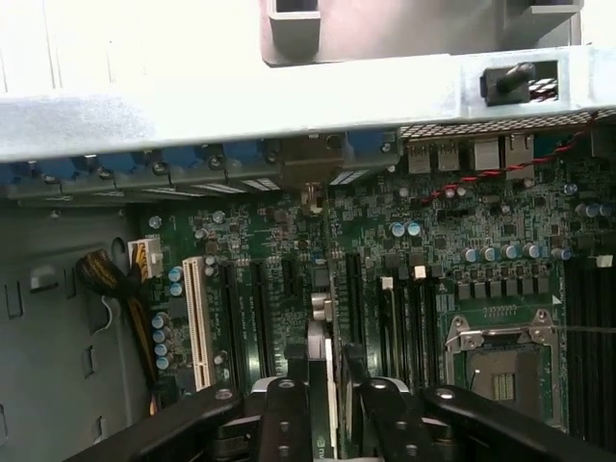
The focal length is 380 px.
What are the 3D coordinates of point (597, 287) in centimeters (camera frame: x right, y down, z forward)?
(19.0, 3.4, 24.5)

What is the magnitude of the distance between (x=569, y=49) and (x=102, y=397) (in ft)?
0.799

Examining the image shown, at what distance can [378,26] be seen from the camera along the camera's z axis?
0.253 meters

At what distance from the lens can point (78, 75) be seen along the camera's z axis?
256 millimetres

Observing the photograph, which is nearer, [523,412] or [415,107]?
[415,107]

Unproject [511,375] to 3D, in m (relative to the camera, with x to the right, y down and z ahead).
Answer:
(0.136, 0.093, 0.250)

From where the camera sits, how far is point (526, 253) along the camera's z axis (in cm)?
24.3

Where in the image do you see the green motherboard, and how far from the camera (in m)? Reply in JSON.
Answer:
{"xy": [433, 261], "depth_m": 0.246}

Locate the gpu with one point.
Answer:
[329, 386]

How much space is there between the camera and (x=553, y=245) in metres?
0.246

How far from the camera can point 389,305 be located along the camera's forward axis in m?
0.242

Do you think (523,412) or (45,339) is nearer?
(45,339)

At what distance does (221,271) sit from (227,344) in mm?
48

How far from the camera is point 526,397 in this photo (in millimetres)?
251

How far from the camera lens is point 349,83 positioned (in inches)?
3.66

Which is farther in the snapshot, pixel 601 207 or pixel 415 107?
pixel 601 207

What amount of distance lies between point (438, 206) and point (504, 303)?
3.09 inches

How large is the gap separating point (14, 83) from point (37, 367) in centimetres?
20.7

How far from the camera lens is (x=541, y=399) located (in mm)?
251
